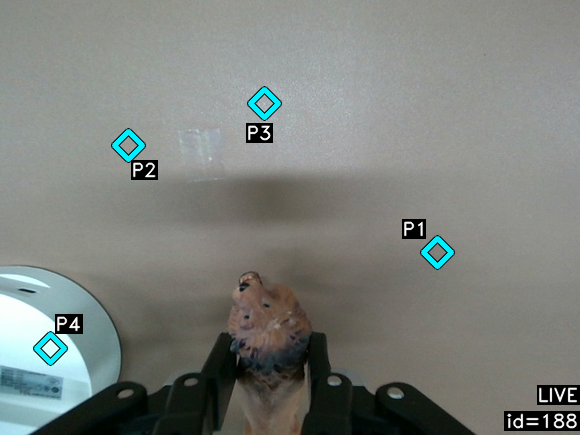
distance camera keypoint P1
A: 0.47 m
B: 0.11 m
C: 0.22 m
C

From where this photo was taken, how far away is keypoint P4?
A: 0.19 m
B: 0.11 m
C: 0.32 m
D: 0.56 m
A

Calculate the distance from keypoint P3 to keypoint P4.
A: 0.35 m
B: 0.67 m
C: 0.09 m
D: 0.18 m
D

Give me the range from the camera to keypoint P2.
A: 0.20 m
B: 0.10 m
A

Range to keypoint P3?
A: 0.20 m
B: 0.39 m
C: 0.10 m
A

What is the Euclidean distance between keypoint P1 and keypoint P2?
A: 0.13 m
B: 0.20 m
B

